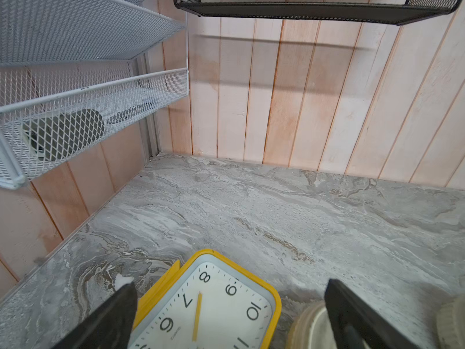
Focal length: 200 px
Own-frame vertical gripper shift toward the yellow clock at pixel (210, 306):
down
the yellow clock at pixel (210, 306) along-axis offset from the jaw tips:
4.3 centimeters
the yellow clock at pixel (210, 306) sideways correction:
left 1.8 centimeters
